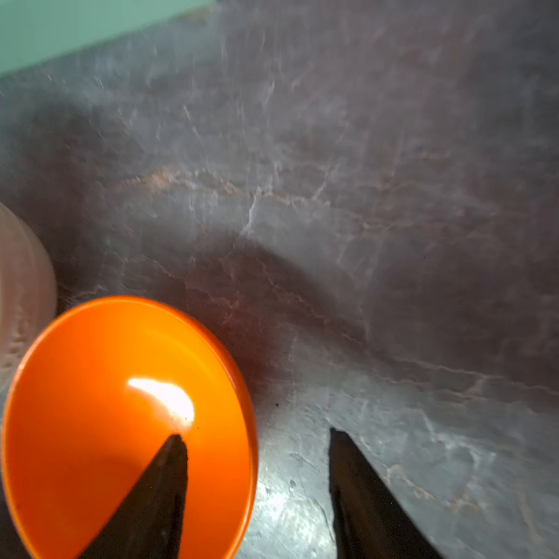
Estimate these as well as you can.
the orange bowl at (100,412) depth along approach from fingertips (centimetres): 4.5
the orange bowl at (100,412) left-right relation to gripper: left
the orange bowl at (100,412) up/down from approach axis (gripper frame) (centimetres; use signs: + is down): 3.6
